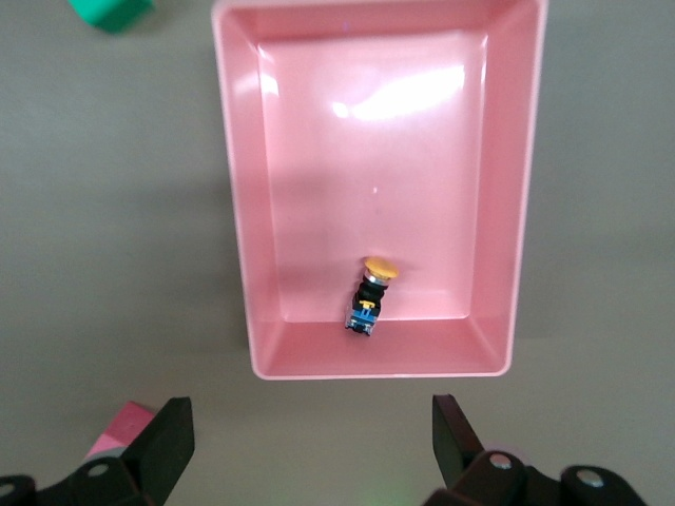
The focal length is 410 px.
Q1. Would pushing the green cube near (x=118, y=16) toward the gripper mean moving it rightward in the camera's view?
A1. Yes

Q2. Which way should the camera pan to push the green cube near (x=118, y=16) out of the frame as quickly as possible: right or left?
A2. Right

